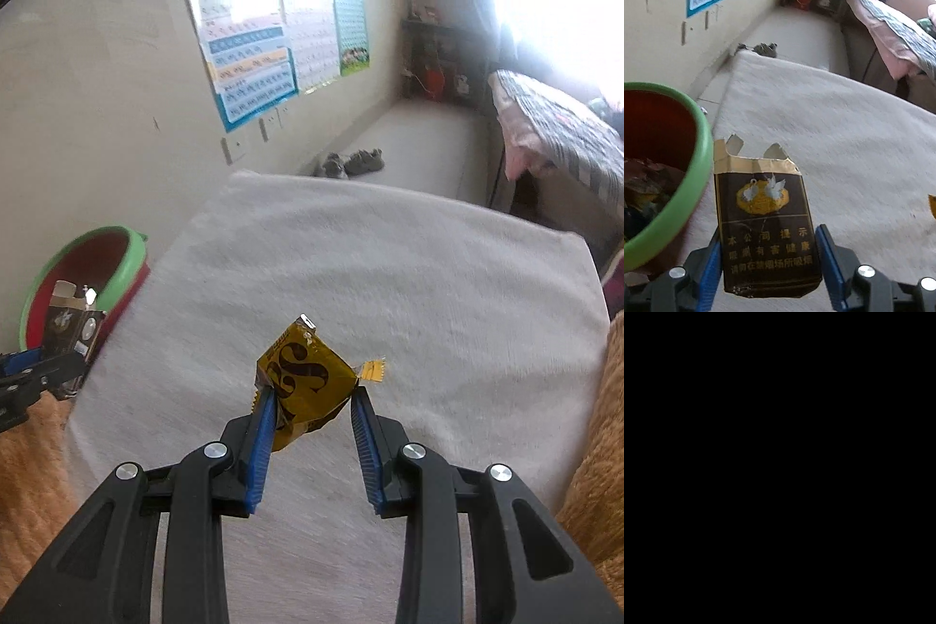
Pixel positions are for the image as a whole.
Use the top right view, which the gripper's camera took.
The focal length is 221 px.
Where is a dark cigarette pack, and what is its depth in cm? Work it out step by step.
Location: (764, 222)
Endpoints: (717, 220), (809, 212)
Size in pixels = sqrt((809 - 717)^2 + (220 - 212)^2) = 92 px
Real size ≈ 4.8 cm
Depth = focal length * real size / size in pixels = 221 * 4.8 / 92 = 11.5 cm
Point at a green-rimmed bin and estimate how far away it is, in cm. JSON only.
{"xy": [698, 179], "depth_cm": 17.9}
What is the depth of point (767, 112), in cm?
28.5
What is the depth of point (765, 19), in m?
1.561
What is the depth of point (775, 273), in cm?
9.9
